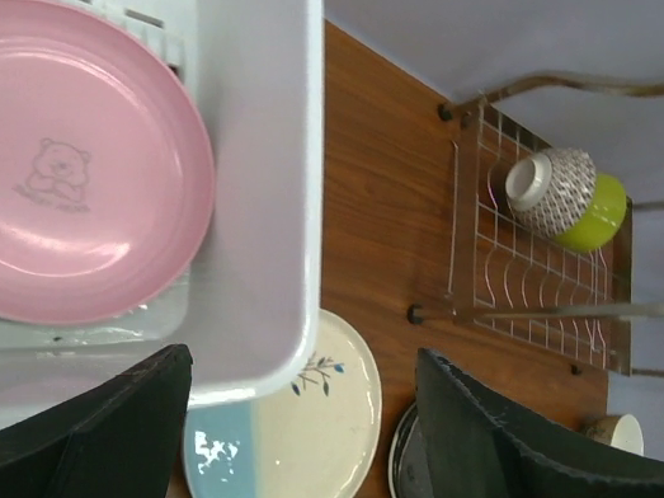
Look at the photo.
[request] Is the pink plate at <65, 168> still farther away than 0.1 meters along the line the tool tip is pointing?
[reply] Yep.
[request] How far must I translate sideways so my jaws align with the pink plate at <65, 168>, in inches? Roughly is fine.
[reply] Roughly 6 inches left for the pink plate at <65, 168>.
